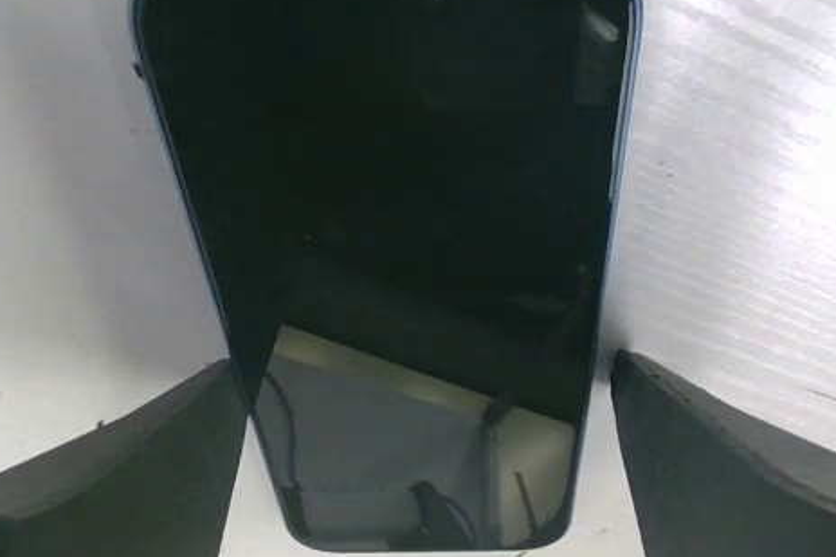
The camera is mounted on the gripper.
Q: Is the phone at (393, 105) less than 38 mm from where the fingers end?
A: no
